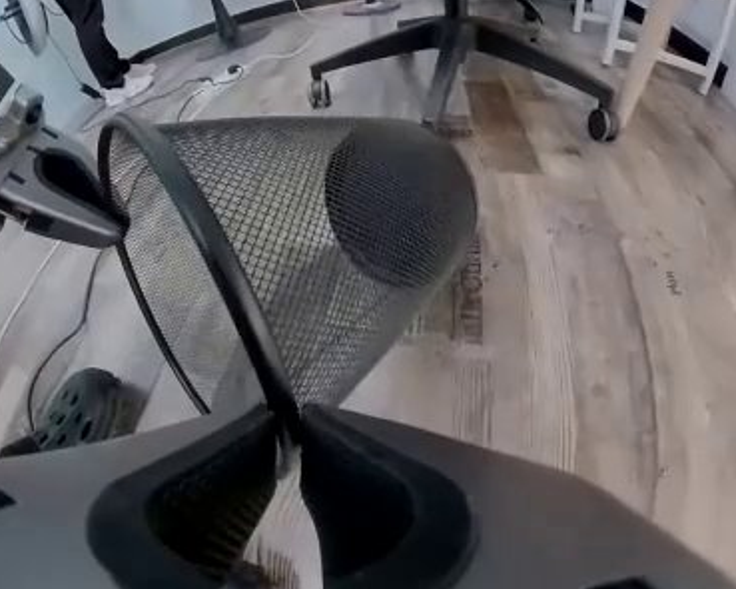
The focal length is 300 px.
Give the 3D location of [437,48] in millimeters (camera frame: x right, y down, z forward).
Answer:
(179, -517, 540)

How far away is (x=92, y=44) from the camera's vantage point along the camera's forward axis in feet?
2.369

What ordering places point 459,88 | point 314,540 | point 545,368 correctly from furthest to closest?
point 459,88 > point 545,368 > point 314,540

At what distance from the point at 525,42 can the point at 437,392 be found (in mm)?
644

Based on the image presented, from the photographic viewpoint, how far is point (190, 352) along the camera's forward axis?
13.96 inches

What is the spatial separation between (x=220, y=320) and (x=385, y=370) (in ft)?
0.744

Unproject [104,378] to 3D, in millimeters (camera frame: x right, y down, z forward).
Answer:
(-331, 122, 293)

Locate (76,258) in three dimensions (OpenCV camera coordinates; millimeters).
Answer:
(-621, -63, 455)

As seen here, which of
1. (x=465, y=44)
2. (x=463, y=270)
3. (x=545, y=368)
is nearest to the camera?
(x=545, y=368)

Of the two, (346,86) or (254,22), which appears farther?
(254,22)

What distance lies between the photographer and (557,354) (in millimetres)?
328

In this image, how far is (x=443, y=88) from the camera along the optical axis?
1.449 ft

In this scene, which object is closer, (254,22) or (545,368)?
(545,368)

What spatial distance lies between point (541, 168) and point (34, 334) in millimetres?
992

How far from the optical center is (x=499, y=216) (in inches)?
16.96

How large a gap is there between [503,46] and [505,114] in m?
0.139

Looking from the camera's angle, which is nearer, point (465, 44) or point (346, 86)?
point (465, 44)

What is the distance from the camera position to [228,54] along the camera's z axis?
1049 mm

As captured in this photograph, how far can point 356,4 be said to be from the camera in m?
1.218

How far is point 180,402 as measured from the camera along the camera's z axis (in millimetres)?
321

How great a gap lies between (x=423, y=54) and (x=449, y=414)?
970 mm

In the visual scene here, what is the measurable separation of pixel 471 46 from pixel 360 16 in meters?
1.030

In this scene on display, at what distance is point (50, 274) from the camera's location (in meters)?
0.438
